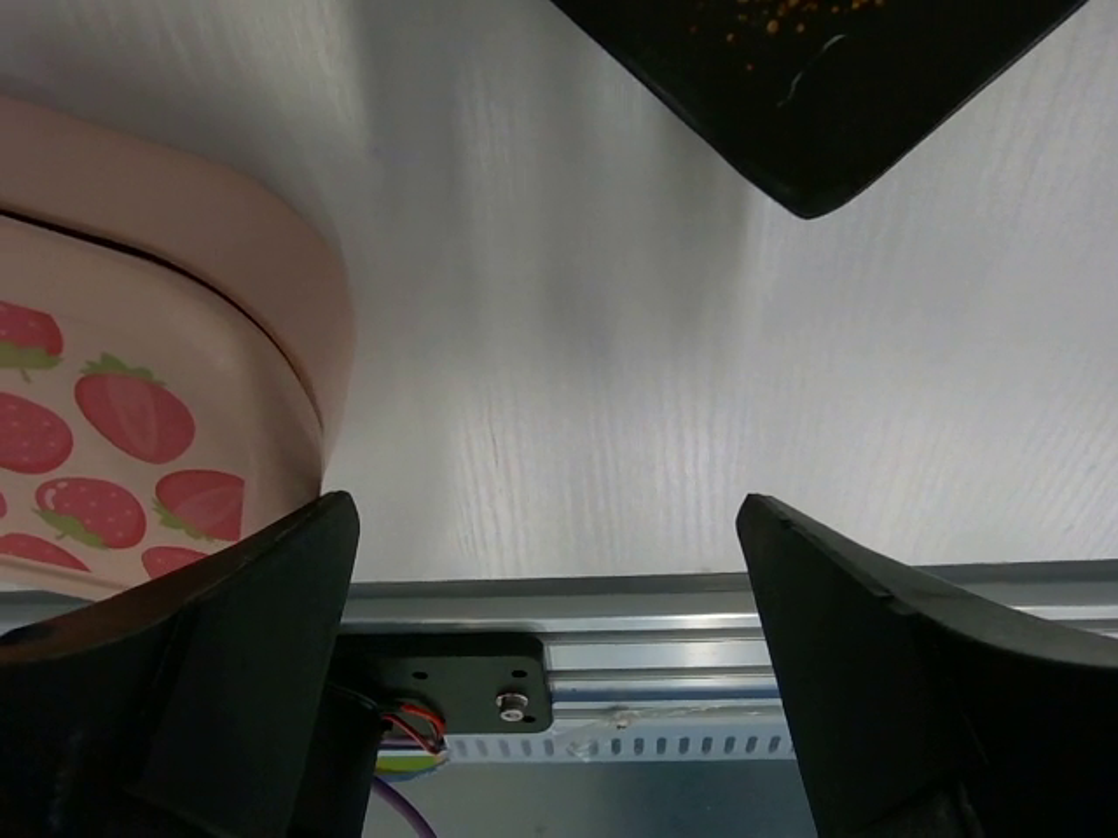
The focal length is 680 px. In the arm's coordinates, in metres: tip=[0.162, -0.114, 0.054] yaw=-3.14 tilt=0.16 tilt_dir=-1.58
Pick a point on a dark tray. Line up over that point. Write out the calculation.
Dark tray: at (813, 95)
Spot straight below the gripper: (555, 381)
Gap right in the picture ≈ 0.045 m
Gap up in the picture ≈ 0.080 m
Picture right, in the arm's axes = (cos(yaw), sin(yaw)) = (cos(-3.14), sin(-3.14)) = (-1.000, -0.002)
Picture up, in the arm's axes = (-sin(yaw), cos(yaw)) = (0.002, -1.000)
Move = gap right × picture right + gap up × picture up = 0.045 × (-1.000, -0.002) + 0.080 × (0.002, -1.000) = (-0.045, -0.080) m
Goal = tip + move = (0.162, -0.114) + (-0.045, -0.080) = (0.117, -0.194) m
Distance to move = √((-0.045)² + (-0.080)²) = 0.092 m
Lined up before the move (within 0.02 m)? 0.092 ≥ 0.02, so no
